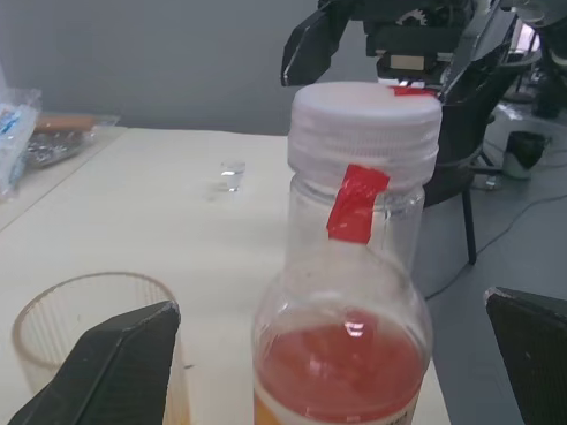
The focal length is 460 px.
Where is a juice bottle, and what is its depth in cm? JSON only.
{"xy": [341, 328], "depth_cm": 14.3}
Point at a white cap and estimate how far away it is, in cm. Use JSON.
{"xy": [346, 123], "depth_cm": 10.6}
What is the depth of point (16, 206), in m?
0.487
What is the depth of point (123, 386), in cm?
7.0
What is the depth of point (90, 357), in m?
0.069
